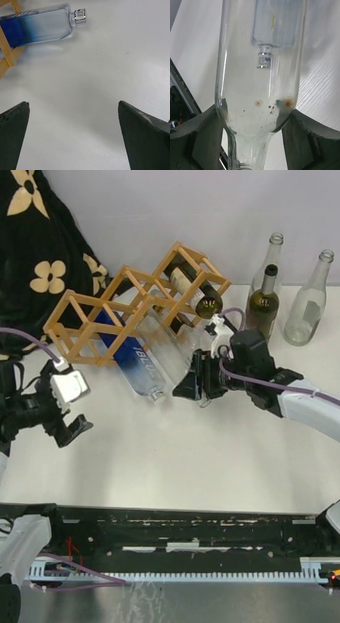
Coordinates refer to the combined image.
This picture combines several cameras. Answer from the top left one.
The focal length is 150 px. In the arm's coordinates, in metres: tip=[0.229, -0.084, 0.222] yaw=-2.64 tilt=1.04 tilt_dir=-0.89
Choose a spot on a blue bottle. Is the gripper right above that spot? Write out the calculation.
Blue bottle: at (28, 30)
Where the gripper would land: (100, 104)
Gap right in the picture ≈ -0.133 m
Gap up in the picture ≈ 0.155 m
Picture right, in the arm's axes = (cos(yaw), sin(yaw)) = (cos(-2.64), sin(-2.64)) = (-0.877, -0.481)
Picture up, in the arm's axes = (-sin(yaw), cos(yaw)) = (0.481, -0.877)
Move = gap right × picture right + gap up × picture up = -0.133 × (-0.877, -0.481) + 0.155 × (0.481, -0.877) = (0.191, -0.072) m
Goal = tip + move = (0.229, -0.084) + (0.191, -0.072) = (0.420, -0.156) m
Distance to move = √(0.191² + (-0.072)²) = 0.204 m
Lined up (within 0.02 m)? 0.204 ≥ 0.02, so no
